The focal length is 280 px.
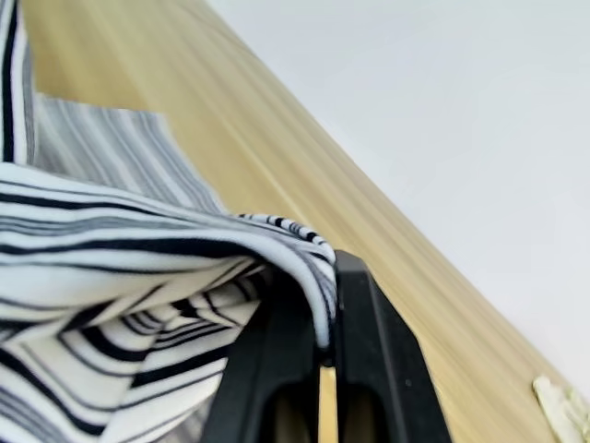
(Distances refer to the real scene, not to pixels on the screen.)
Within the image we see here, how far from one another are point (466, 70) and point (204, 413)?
2.120ft

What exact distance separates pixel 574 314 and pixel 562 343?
0.220 ft

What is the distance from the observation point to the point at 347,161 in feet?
2.033

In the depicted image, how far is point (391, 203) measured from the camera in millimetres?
616

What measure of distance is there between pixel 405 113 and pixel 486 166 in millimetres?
187

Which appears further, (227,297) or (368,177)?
(368,177)

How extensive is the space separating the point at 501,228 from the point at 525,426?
0.322 m

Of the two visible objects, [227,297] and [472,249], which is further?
[472,249]

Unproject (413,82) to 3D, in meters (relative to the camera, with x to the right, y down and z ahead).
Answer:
(0.224, -0.307, 0.559)

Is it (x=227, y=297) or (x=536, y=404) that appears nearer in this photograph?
(x=227, y=297)

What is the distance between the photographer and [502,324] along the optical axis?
0.548 m

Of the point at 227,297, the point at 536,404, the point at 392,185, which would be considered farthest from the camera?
the point at 392,185

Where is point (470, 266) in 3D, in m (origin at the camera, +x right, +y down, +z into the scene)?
(0.342, 0.059, 0.567)

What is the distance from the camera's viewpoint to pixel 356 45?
58.2 cm

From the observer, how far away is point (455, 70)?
52.1 centimetres

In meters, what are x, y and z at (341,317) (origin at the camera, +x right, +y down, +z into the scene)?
(0.009, 0.017, 0.060)

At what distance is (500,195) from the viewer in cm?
51.7

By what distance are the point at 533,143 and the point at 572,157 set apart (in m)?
0.061

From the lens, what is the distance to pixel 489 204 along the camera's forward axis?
528 millimetres

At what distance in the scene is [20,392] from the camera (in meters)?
0.117

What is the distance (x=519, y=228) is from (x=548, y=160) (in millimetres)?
123

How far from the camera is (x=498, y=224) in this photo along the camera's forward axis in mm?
527

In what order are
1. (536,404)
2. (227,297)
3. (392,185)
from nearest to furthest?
(227,297) < (536,404) < (392,185)
